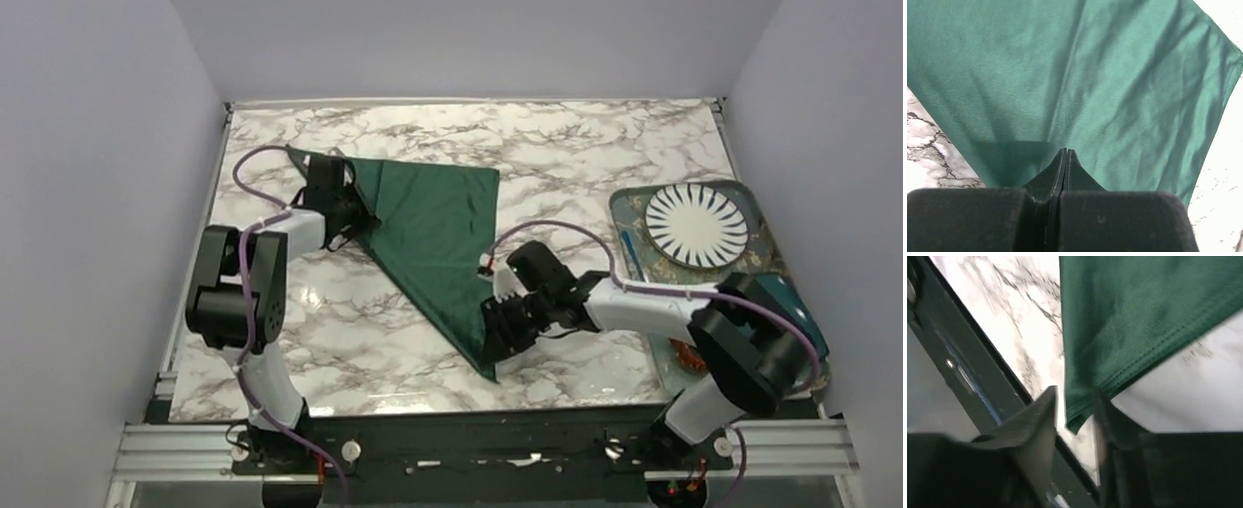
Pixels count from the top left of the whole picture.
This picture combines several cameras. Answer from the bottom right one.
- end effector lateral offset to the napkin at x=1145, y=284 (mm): 37 to the right
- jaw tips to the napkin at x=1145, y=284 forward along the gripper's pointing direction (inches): 1
